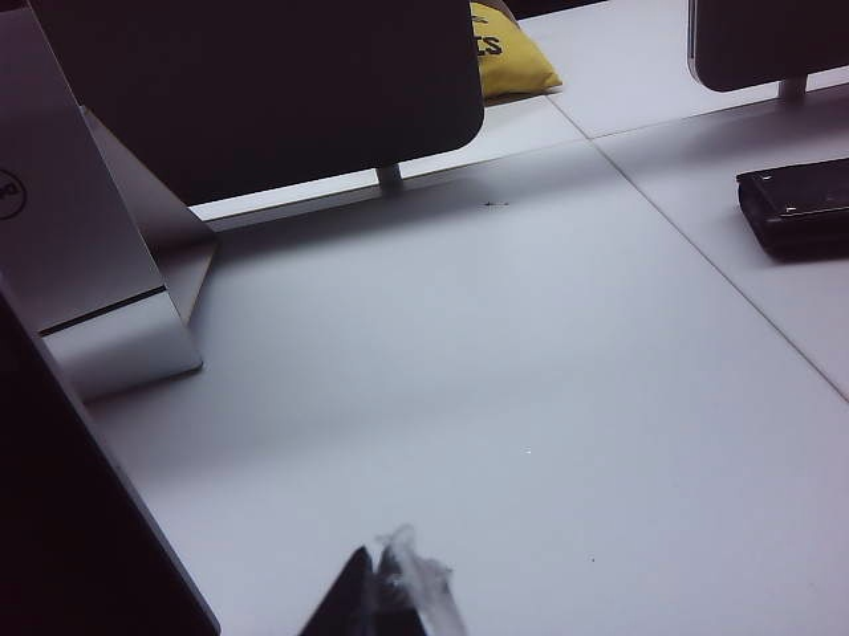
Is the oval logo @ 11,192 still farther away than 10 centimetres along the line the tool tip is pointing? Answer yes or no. Yes
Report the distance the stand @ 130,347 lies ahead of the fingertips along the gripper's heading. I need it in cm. 24.2 centimetres
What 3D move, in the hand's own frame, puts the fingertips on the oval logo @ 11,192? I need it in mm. Left 214 millimetres, down 27 millimetres, forward 234 millimetres
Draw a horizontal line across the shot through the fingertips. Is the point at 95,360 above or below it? Above
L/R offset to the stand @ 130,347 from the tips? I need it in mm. Left 182 millimetres
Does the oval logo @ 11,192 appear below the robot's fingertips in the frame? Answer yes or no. No
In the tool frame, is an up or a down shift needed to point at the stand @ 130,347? Down
